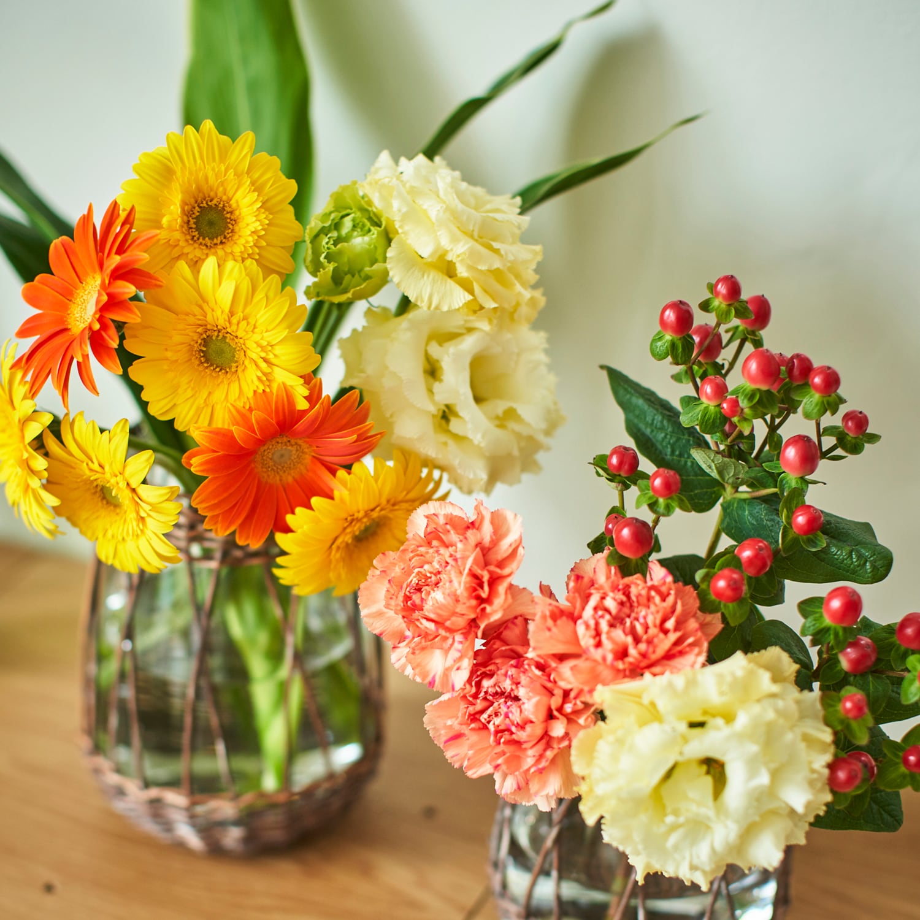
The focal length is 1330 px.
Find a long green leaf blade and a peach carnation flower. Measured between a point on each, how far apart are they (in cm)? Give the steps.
Long green leaf blade: at (585, 170), depth ≈ 56.1 cm
Peach carnation flower: at (513, 721), depth ≈ 43.2 cm
Difference across the image ≈ 21.1 cm
Depth difference = 56.1 - 43.2 = 12.9 cm
Total distance = √(difference across the image² + depth difference²) = √(21.1² + 12.9²) = 24.7 cm
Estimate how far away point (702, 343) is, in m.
0.47
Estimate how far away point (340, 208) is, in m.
0.51
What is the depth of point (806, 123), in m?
0.56
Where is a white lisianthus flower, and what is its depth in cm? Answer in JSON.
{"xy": [706, 766], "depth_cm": 42.0}
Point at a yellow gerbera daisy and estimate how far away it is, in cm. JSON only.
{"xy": [218, 342], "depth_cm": 47.8}
